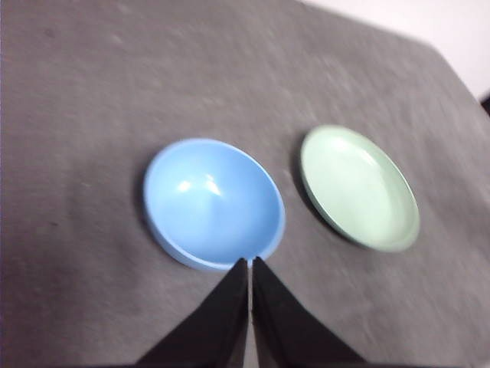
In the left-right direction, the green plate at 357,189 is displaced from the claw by 15.5 cm right.
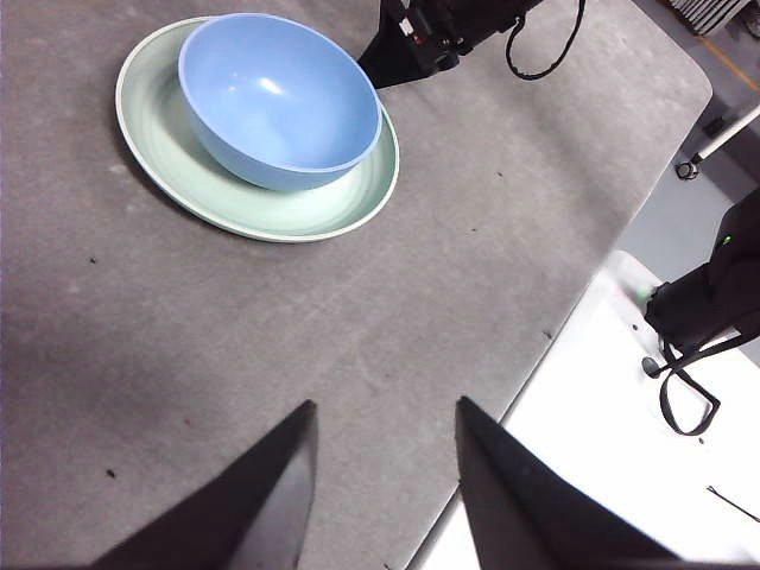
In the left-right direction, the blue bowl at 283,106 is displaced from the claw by 8.3 cm left.
